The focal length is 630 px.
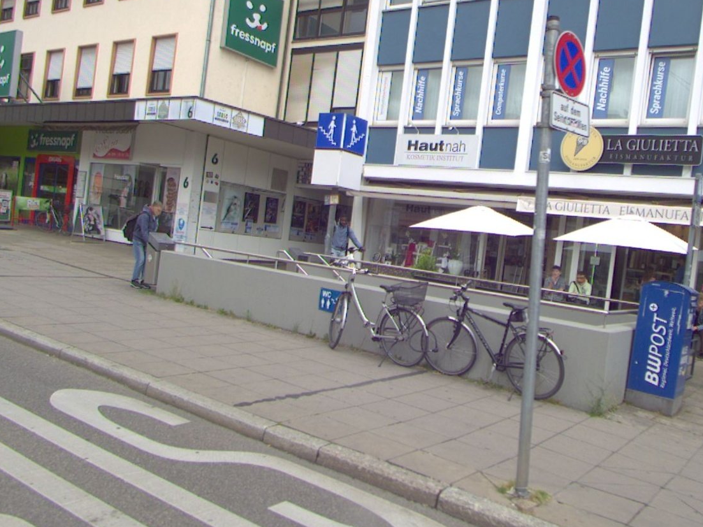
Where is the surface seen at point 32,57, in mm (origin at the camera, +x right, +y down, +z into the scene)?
(-11647, -7319, 24450)

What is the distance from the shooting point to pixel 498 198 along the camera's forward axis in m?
14.2

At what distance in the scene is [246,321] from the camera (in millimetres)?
9523

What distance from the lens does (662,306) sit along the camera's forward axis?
6.73 meters

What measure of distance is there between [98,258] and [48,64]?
11.5 metres

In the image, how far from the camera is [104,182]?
69.6ft

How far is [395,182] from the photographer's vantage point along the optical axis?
17427 mm

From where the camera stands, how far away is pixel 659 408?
6664 millimetres

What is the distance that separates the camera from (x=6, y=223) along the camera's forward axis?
2059 cm

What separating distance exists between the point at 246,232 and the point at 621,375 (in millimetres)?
14151

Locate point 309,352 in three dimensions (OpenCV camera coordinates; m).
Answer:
(-0.50, 1.05, 7.83)

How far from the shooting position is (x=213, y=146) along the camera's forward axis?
702 inches

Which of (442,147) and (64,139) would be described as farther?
(64,139)

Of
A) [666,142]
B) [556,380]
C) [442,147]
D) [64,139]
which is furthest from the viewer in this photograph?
[64,139]

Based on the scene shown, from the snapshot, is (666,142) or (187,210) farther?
(187,210)

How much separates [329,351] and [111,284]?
5463mm

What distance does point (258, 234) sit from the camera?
19.6 m

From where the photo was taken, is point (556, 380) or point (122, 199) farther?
point (122, 199)

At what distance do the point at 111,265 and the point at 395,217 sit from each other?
26.9 ft

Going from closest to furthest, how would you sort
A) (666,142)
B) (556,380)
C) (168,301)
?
(556,380) → (168,301) → (666,142)

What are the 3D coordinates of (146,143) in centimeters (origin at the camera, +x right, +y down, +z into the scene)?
(-587, -334, 1889)

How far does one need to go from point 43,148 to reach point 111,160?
4.59 metres

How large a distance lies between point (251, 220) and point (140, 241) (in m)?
7.81
